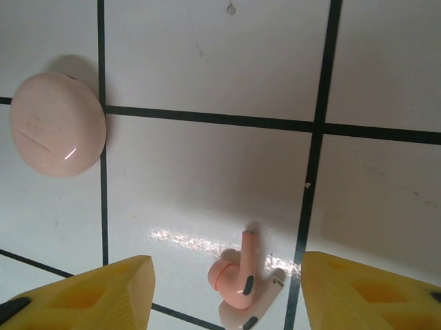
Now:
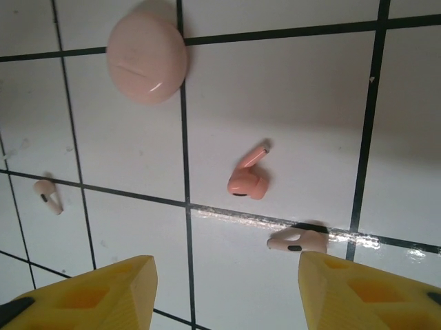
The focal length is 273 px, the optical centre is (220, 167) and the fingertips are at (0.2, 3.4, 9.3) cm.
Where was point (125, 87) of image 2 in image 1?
[28, 157]
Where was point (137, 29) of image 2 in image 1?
[43, 95]
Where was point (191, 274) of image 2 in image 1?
out of view
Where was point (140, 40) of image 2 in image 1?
[47, 107]
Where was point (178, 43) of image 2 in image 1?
[91, 115]
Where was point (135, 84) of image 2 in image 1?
[39, 157]
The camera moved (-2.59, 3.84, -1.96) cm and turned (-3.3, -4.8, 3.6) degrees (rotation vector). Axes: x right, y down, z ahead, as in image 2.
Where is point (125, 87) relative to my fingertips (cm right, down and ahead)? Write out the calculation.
In image 1: (28, 157)
Lens distortion: small
Corrected for the turn = (28, 157) rotated by (3.3, 4.8, -3.6) degrees = (59, 153)
Parallax in x = 59 - 125 = -66 px
Pixels from centre = 59 - 220 = -161 px
Depth = (focal length · move right - pixels from centre · move ahead) / parallax = (273 · (-2.59) - (-161) · (-1.96)) / (-66) = (-707.07 - 315.56) / (-66) = -1022.63 / (-66) = 15.5 cm
Right of the camera = (x - centre x) · depth / focal length = (125 - 220) · 15.5 / 273 = -5.4 cm
Down from the camera = (y - centre y) · depth / focal length = (87 - 167) · 15.5 / 273 = -4.5 cm
From the fingertips = (right, down, depth) - fingertips = (-5.4, -4.5, 15.5) - (0.2, 3.4, 9.3) = (-5.6, -7.9, 6.2) cm
If I closed now, would that point be between the fingertips? no
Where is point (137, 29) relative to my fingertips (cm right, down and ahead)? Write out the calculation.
In image 1: (43, 95)
Lens distortion: small
Corrected for the turn = (43, 95) rotated by (3.3, 4.8, -3.6) degrees = (67, 92)
Parallax in x = 67 - 137 = -70 px
Pixels from centre = 67 - 220 = -153 px
Depth = (focal length · move right - pixels from centre · move ahead) / parallax = (273 · (-2.59) - (-153) · (-1.96)) / (-70) = (-707.07 - 299.88) / (-70) = -1006.95 / (-70) = 14.4 cm
Right of the camera = (x - centre x) · depth / focal length = (137 - 220) · 14.4 / 273 = -4.4 cm
Down from the camera = (y - centre y) · depth / focal length = (29 - 167) · 14.4 / 273 = -7.3 cm
From the fingertips = (right, down, depth) - fingertips = (-4.4, -7.3, 14.4) - (0.2, 3.4, 9.3) = (-4.6, -10.7, 5.1) cm
If I closed now, would that point be between the fingertips? no
